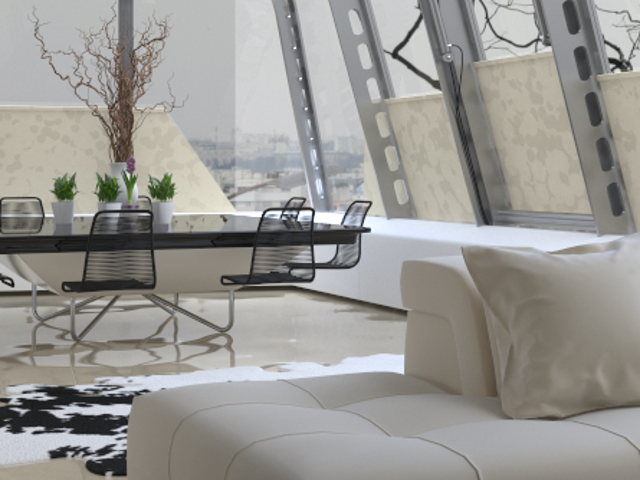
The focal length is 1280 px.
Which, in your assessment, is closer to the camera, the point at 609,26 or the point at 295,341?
the point at 609,26

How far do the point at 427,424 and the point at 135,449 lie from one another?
95cm

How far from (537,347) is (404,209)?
734 centimetres

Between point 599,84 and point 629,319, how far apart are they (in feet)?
15.1

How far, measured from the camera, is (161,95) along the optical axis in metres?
12.1

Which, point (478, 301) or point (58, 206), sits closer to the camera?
point (478, 301)

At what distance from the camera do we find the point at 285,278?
8.17 m

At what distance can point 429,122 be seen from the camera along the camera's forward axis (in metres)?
10.1

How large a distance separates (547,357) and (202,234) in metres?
4.70

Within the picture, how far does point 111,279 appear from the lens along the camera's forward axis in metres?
7.46

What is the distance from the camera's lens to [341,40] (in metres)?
10.5

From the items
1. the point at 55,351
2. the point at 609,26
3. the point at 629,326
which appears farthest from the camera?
the point at 55,351

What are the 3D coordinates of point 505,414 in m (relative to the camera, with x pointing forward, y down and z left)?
(3.51, 0.48, -0.51)

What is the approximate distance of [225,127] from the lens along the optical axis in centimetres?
1229

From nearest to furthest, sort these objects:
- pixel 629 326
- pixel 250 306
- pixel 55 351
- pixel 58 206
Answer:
pixel 629 326, pixel 55 351, pixel 58 206, pixel 250 306

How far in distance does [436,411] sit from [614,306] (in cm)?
57

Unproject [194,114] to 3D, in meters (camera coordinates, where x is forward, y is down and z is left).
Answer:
(12.20, -1.20, 1.18)

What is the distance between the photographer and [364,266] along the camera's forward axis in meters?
10.6

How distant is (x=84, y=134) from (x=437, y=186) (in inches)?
143

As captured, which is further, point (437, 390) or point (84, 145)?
point (84, 145)

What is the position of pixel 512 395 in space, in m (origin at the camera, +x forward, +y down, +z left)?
(3.48, 0.43, -0.53)

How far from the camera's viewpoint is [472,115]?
9.18 meters

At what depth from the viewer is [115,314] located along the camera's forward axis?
1031 cm
